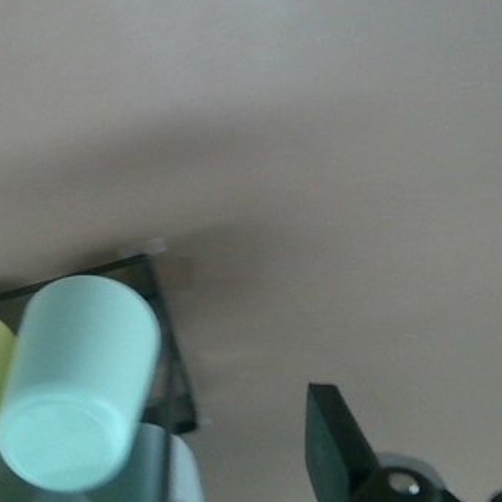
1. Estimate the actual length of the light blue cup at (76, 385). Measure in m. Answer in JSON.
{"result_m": 0.102}
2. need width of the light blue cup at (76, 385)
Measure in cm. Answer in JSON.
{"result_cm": 6.3}
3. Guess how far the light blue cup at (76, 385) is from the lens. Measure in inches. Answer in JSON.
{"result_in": 9.9}
